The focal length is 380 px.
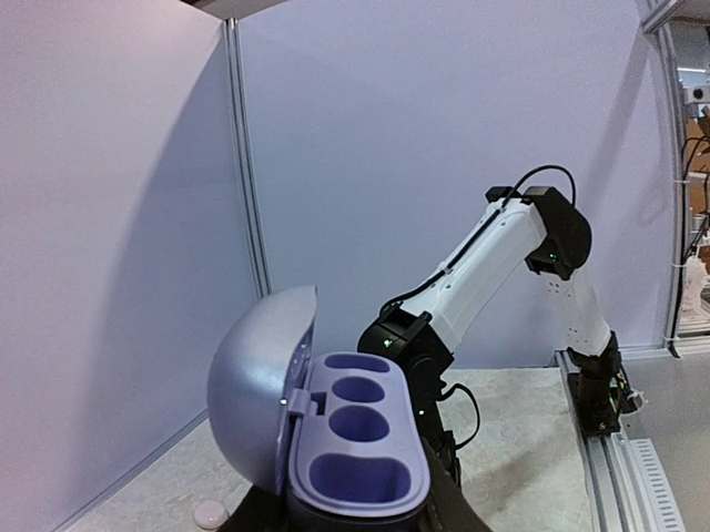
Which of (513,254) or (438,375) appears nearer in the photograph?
(438,375)

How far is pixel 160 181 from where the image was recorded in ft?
2.235

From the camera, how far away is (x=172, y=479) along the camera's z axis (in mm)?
515

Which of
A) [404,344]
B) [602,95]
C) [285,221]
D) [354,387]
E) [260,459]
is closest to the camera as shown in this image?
[260,459]

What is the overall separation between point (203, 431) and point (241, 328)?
2.337 feet

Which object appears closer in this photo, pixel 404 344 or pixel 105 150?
pixel 404 344

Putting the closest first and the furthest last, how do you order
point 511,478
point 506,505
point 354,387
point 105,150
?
1. point 354,387
2. point 506,505
3. point 511,478
4. point 105,150

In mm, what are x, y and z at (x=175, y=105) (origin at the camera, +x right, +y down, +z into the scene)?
(-381, -336, 711)

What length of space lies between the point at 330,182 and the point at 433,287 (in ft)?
1.868

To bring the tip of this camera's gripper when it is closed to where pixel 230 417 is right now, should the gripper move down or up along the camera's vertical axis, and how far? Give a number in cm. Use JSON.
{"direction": "up", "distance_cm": 2.2}

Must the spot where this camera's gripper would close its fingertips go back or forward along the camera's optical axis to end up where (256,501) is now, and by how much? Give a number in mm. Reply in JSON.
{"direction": "back", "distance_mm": 33}

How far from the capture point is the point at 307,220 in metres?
0.920

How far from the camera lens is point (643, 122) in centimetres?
59.3

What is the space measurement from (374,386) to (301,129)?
0.864 metres

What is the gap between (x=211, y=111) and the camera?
82.5 cm

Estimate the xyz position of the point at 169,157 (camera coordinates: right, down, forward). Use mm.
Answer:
(-379, -214, 703)

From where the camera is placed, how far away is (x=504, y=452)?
50.6 centimetres

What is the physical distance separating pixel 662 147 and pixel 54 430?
1245mm

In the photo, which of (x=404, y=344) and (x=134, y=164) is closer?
(x=404, y=344)

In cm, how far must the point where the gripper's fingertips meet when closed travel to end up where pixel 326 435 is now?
3.1

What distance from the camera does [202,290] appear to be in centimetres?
79.2

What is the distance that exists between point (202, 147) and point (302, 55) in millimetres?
328

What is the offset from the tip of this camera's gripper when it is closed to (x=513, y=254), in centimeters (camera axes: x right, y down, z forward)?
(16.8, -5.9, 27.7)

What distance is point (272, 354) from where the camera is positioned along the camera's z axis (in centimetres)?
7.3

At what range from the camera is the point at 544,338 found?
0.783 m

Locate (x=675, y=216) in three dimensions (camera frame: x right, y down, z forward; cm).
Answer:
(69.9, -9.5, 60.5)

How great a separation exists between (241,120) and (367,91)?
1.128 ft
